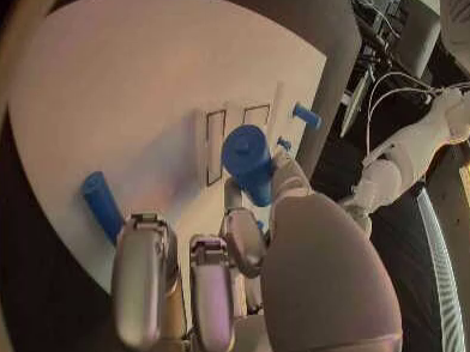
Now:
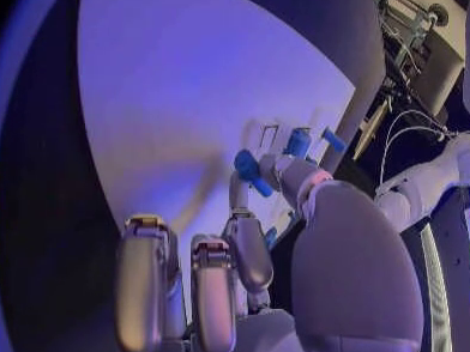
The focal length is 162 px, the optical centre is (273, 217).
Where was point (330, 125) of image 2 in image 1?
[301, 100]
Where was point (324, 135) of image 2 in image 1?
[295, 113]
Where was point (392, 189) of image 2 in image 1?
[380, 158]
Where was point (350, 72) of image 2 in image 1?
[316, 40]
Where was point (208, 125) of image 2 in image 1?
[143, 129]
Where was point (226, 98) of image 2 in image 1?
[157, 96]
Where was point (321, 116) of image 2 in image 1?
[289, 92]
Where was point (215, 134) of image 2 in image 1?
[154, 137]
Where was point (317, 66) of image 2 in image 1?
[269, 37]
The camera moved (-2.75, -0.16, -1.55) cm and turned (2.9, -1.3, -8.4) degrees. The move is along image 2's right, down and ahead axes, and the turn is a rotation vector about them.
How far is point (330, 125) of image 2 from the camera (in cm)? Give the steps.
Same point in image 1: (301, 100)
Lens distortion: too large to triangulate
Depth ≈ 26.7 cm
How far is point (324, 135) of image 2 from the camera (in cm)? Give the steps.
Same point in image 1: (295, 113)
Lens distortion: too large to triangulate
Depth ≈ 24.5 cm
